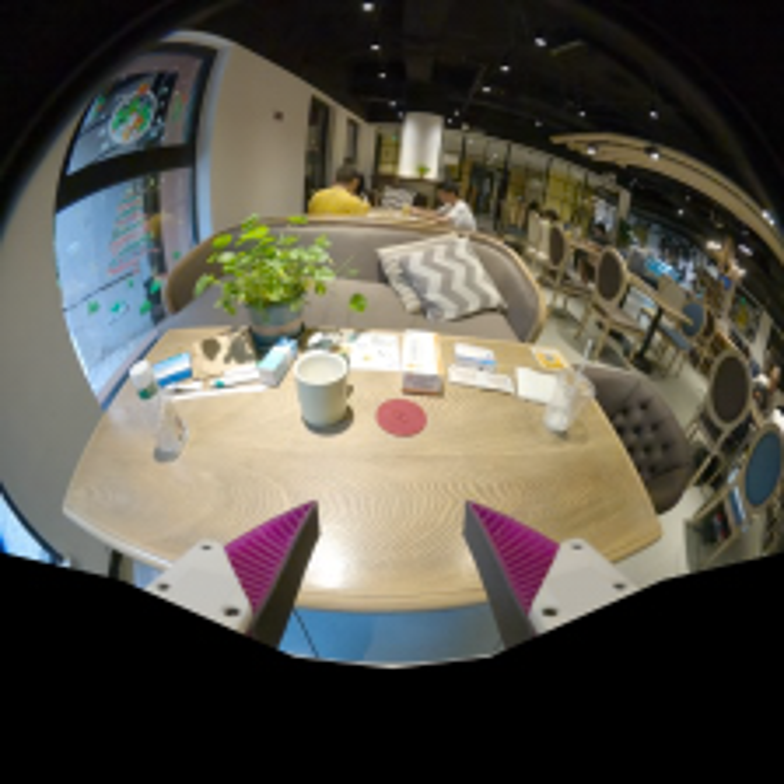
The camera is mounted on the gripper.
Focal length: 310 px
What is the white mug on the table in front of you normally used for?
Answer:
Drinking hot beverages
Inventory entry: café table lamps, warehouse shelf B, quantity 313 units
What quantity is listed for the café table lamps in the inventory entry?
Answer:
The entry lists 313 units of café table lamps.
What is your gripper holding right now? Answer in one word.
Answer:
Nothing
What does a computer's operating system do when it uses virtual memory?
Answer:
It uses part of the storage drive as an extension of RAM.
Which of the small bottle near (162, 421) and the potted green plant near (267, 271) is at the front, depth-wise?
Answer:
The small bottle
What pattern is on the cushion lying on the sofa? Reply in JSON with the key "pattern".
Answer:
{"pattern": "zigzag"}
